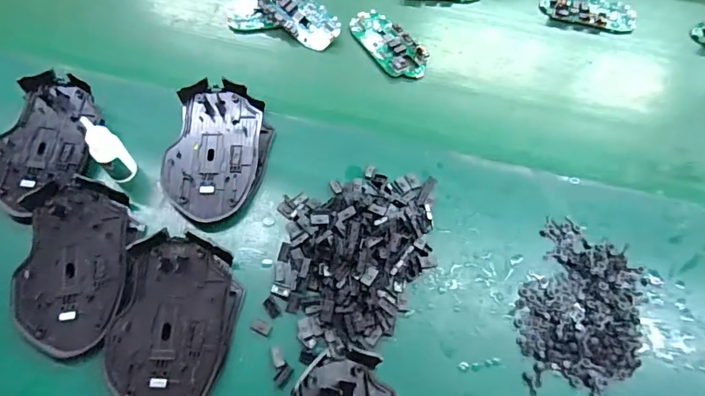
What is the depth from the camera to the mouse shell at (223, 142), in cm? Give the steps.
Edge pixels: (206, 78), (206, 224)
Actual size across the view ~ 12.0 cm
Apparent size = 224 - 78 = 146 px
Focal length ~ 460 px
Distance from the camera = focal length * actual size / apparent size = 460 * 12.0 / 146 = 37.8 cm
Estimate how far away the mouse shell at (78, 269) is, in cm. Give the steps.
Edge pixels: (80, 176), (59, 359)
Actual size across the view ~ 13.2 cm
Apparent size = sqrt((80 - 59)**2 + (359 - 176)**2) = 184 px
Distance from the camera = focal length * actual size / apparent size = 460 * 13.2 / 184 = 33.0 cm
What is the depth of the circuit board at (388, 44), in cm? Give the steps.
Edge pixels: (355, 15), (423, 76)
Actual size across the view ~ 9.4 cm
Apparent size = sqrt((423 - 355)**2 + (76 - 15)**2) = 91 px
Distance from the camera = focal length * actual size / apparent size = 460 * 9.4 / 91 = 47.5 cm
